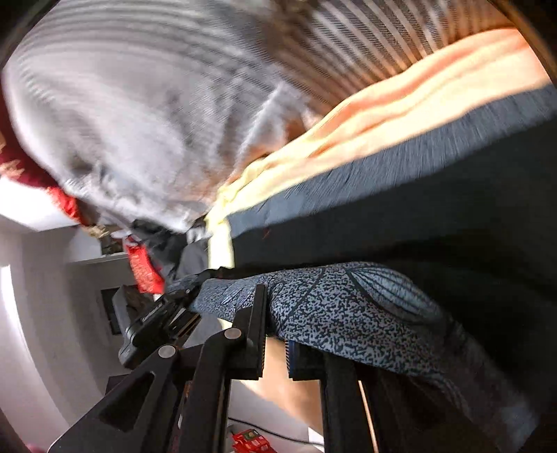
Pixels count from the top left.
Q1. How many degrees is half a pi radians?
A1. 90 degrees

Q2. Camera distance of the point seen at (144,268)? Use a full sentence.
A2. The distance between the lens and the point seen at (144,268) is 1287 millimeters.

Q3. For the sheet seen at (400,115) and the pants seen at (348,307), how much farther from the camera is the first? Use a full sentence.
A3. The depth of the sheet seen at (400,115) exceeds that of the pants seen at (348,307) by 63 millimeters.

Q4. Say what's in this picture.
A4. A black gripper is at a speckled grey-blue edge of some dark fabric, with peach-orange cloth and pale ribbed fabric behind it.

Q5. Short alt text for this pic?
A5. Gripper at dark fabric

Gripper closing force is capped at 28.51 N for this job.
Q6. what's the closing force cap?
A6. The closing force is capped at 28.51 N.

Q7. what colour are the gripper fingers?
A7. Black

